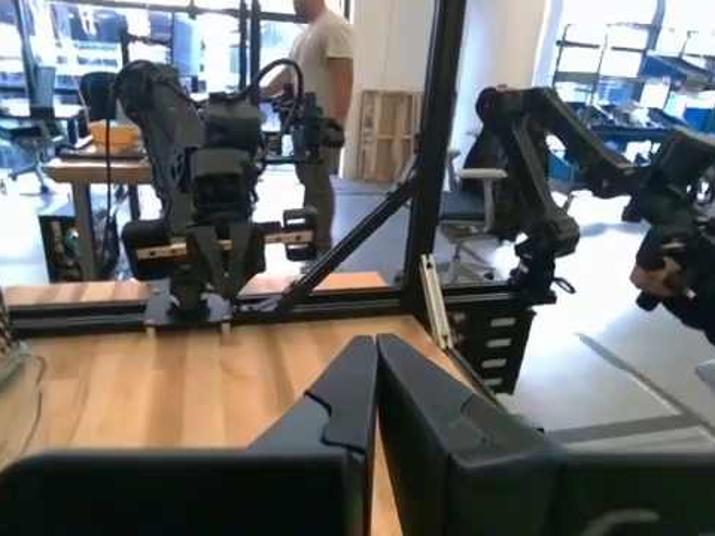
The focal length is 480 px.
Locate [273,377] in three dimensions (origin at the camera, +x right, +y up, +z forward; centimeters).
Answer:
(-10.8, -14.0, 61.2)

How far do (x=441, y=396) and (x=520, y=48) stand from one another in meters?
4.617

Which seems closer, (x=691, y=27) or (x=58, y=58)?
(x=58, y=58)

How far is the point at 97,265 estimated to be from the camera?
1999 mm

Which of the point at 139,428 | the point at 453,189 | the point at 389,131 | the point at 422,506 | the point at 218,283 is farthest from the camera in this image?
the point at 389,131

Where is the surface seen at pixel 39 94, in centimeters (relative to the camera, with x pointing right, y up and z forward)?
(-236.3, 129.0, 344.1)

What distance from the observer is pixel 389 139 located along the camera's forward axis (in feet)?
15.100

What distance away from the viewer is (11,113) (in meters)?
3.336

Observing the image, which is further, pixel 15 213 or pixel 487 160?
pixel 15 213

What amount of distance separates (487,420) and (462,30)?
696 millimetres

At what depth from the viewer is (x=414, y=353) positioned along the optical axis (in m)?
0.094

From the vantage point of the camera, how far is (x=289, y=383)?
1.983 feet

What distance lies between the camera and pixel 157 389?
568 millimetres

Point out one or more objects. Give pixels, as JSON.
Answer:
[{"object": "person", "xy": [326, 67]}]

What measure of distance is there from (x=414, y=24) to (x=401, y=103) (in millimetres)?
662

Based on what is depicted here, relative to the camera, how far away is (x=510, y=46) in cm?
410.8

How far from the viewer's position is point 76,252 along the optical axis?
2.253 meters

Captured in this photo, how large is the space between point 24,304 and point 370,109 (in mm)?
4032
